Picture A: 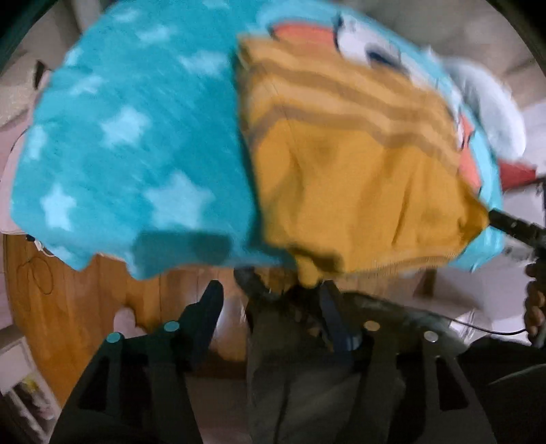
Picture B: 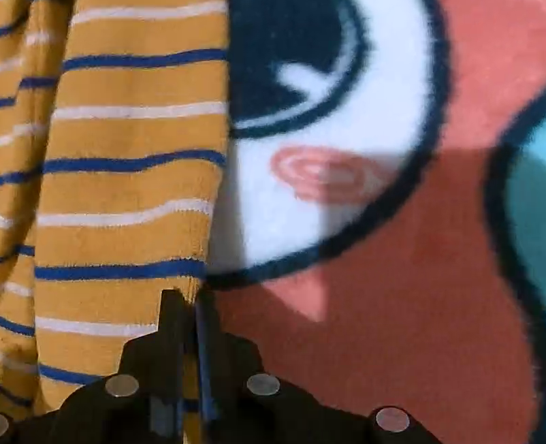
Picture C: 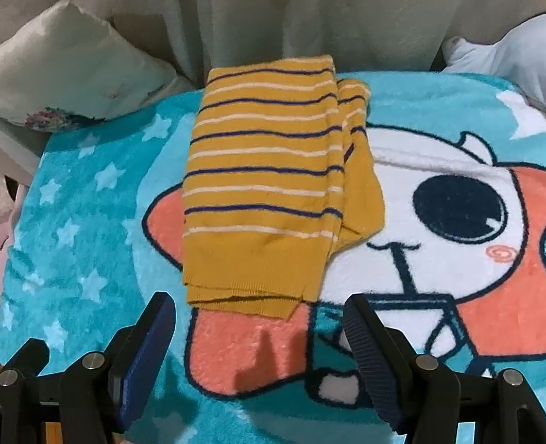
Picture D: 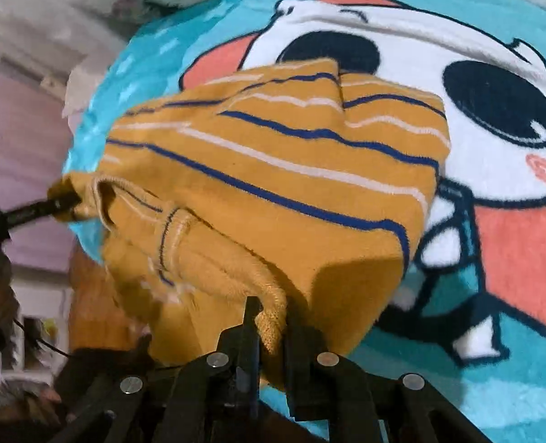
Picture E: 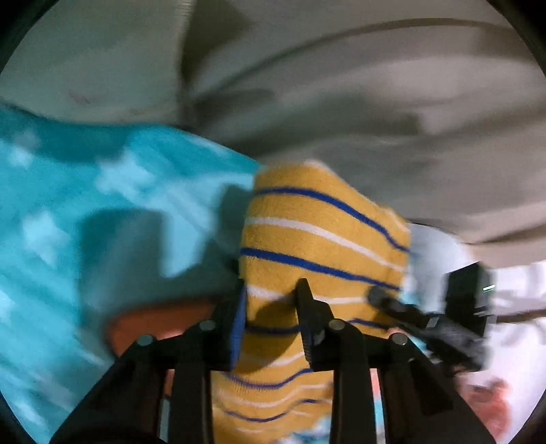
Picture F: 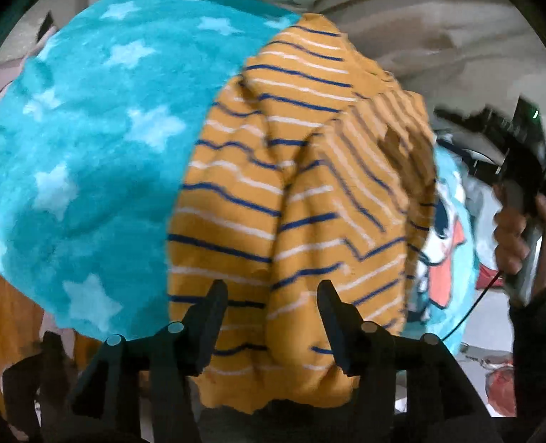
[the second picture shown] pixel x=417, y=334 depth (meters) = 0.129
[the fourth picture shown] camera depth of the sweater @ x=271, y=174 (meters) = 0.161
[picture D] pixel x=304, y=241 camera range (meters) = 0.138
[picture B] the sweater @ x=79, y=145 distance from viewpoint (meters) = 0.141
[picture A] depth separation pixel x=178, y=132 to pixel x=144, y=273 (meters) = 0.027
